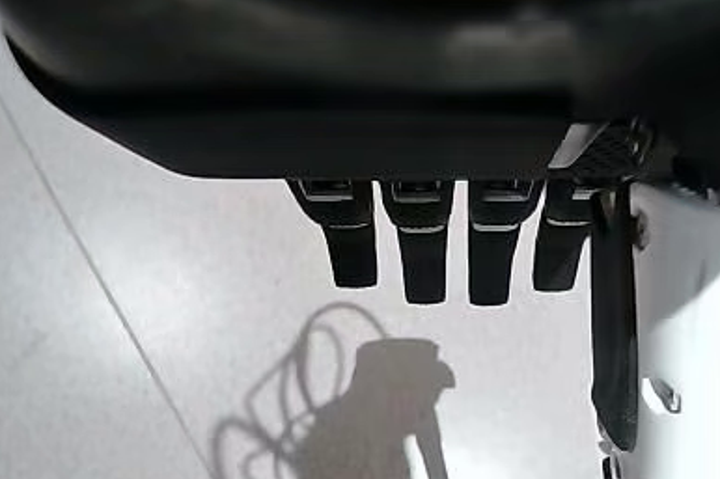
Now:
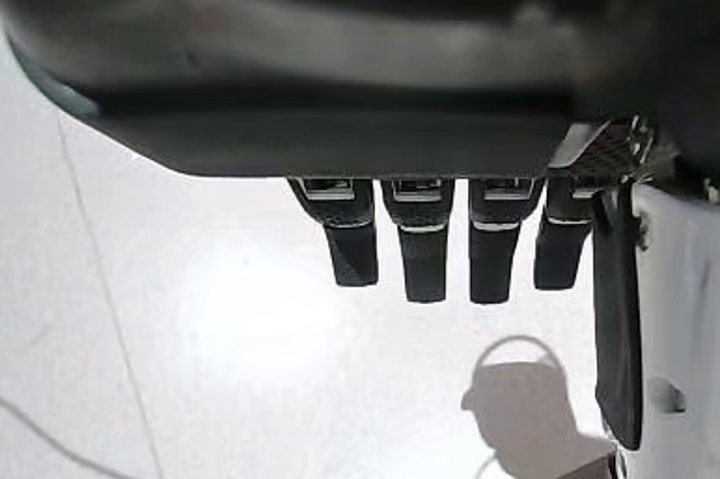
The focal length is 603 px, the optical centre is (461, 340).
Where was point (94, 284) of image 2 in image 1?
[90, 282]
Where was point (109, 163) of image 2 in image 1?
[78, 141]
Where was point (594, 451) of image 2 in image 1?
hidden
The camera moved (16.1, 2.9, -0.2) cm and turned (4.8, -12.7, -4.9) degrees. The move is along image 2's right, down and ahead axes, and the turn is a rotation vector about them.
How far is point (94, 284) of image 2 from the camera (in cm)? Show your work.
Match in image 1: (90, 282)
Lens distortion: small
Corrected for the turn = (90, 282) rotated by (-4.8, 12.7, 4.9) degrees = (259, 313)
Shift in x = 259 − 94 = 165 px
Pixels from centre = 259 − 461 = -202 px
Depth = (focal length × move right − pixels from centre × move ahead) ÷ shift = (603 × 16.1 − (-202) × (-0.2)) ÷ 165 = (9708.3 − 40.4) ÷ 165 = 9667.9 ÷ 165 = 58.6 cm
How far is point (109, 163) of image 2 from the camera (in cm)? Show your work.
Match in image 1: (78, 141)
Lens distortion: small
Corrected for the turn = (78, 141) rotated by (-4.8, 12.7, 4.9) degrees = (265, 190)
Shift in x = 265 − 109 = 156 px
Pixels from centre = 265 − 461 = -196 px
Depth = (focal length × move right − pixels from centre × move ahead) ÷ shift = (603 × 16.1 − (-196) × (-0.2)) ÷ 156 = (9708.3 − 39.2) ÷ 156 = 9669.1 ÷ 156 = 62.0 cm
